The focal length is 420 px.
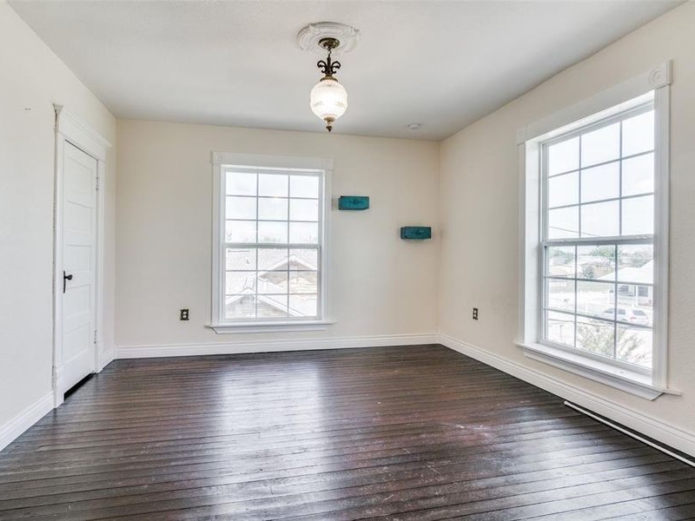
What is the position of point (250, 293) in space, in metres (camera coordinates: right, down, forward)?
(-1.07, 0.36, 4.65)

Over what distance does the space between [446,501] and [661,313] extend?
171 cm

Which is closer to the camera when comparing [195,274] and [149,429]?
[149,429]

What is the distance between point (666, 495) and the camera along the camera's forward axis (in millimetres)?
2012

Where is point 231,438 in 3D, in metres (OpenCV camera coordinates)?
(-0.70, 1.08, 2.54)

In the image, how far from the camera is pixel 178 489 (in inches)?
79.8

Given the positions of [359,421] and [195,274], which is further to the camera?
[195,274]

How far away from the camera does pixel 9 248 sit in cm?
244

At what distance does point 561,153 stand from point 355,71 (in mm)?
1774

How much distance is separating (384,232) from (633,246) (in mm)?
2648

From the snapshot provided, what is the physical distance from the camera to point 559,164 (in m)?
3.42

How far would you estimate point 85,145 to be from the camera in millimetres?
3448

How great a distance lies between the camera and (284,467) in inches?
87.5

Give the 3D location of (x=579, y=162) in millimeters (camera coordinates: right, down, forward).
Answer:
(1770, -747, 3222)

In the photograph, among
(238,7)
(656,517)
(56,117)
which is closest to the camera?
(656,517)

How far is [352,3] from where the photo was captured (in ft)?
7.86

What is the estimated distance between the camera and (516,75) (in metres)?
3.27

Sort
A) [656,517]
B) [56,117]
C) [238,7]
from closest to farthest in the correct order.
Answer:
[656,517], [238,7], [56,117]

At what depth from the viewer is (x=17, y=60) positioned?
251 centimetres

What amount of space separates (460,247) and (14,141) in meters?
3.97

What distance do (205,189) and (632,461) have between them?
4195 mm

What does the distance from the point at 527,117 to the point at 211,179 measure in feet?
10.3

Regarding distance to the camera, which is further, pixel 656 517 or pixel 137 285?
pixel 137 285
